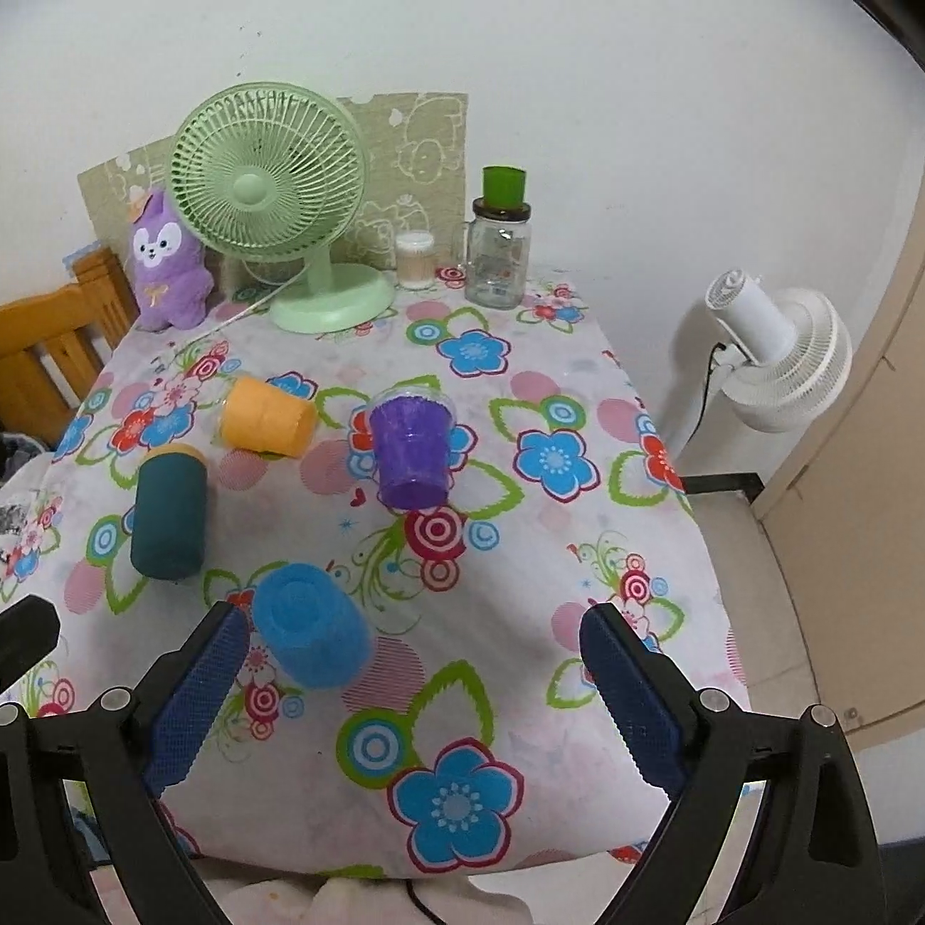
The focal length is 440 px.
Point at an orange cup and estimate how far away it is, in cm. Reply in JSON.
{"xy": [260, 419], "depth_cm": 36.0}
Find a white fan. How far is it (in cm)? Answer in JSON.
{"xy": [763, 371], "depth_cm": 53.7}
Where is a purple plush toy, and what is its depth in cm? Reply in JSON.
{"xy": [169, 277], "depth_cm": 49.7}
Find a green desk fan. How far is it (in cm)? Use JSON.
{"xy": [268, 165], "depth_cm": 31.1}
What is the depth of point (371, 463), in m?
0.391
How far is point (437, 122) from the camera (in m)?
0.441
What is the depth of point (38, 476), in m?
0.572
